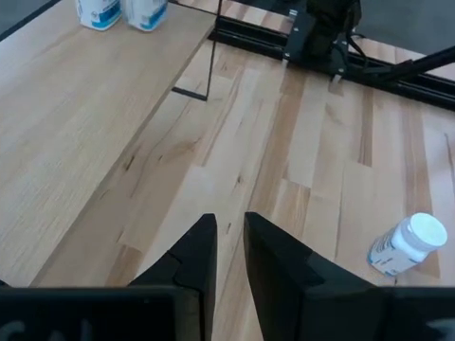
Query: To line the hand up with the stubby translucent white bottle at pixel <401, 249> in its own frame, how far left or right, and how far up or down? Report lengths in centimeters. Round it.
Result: 21 cm to the right; 14 cm down
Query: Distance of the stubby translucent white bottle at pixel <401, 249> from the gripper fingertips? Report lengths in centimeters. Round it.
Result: 32 cm
